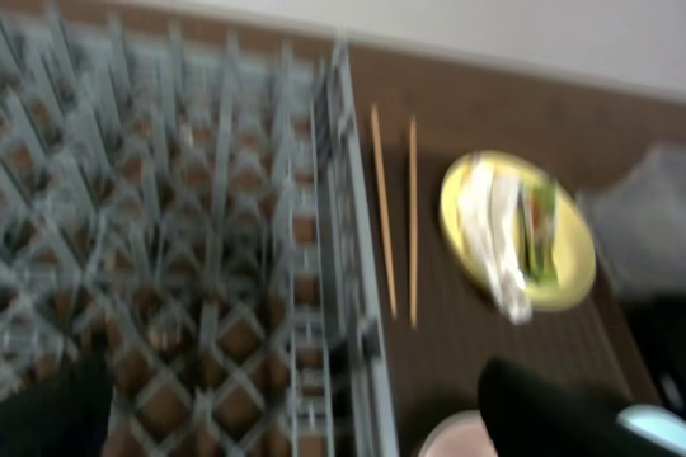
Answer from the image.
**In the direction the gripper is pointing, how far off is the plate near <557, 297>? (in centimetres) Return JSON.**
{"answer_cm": 28.0}

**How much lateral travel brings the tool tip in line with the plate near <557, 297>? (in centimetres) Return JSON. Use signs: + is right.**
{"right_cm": 27.0}

